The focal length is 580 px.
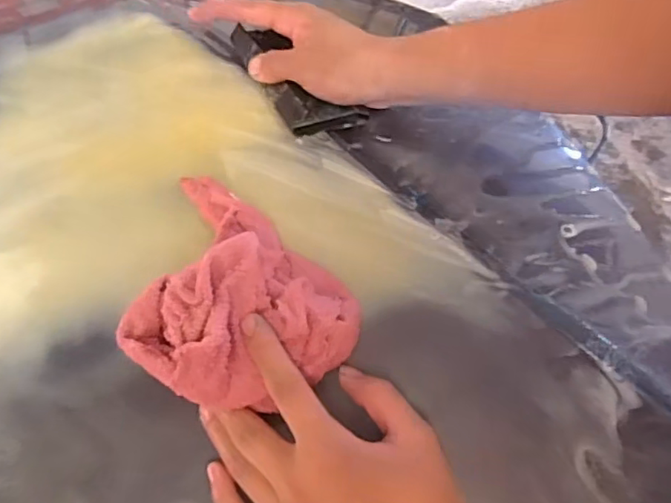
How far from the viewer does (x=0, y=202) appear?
1.490 ft

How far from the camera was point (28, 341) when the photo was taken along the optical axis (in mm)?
395

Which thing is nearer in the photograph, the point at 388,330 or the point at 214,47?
the point at 388,330

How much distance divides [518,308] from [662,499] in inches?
5.42

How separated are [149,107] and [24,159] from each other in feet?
0.362

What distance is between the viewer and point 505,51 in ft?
1.395

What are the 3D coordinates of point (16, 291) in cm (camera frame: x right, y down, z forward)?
(-22.6, 2.9, 41.2)

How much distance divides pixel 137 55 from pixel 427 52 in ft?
0.921

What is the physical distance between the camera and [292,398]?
1.054 feet

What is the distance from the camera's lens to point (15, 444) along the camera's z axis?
0.362m

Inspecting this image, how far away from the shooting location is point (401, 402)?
0.339 meters

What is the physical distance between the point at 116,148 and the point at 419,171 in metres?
0.250

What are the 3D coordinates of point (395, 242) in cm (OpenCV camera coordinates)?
(4.3, -0.6, 41.4)

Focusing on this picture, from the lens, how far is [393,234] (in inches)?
16.44

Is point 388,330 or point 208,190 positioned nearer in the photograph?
point 388,330

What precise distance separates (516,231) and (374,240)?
11.5cm

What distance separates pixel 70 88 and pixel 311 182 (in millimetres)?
254

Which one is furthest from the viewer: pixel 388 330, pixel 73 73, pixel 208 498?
pixel 73 73

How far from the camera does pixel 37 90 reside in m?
0.530

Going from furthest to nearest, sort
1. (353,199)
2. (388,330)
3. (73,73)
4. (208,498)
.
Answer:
(73,73)
(353,199)
(388,330)
(208,498)

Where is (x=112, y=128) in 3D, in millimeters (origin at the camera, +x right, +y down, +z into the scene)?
(-190, -104, 495)

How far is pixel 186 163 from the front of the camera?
46.6 cm

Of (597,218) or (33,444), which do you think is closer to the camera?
(33,444)
